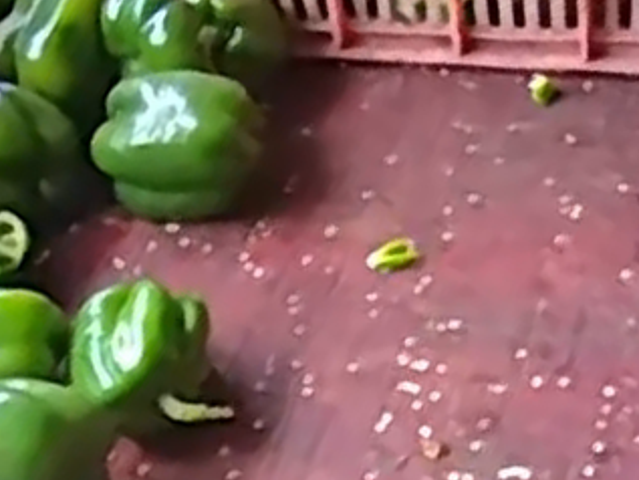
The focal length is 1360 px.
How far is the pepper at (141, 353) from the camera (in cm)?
64.9
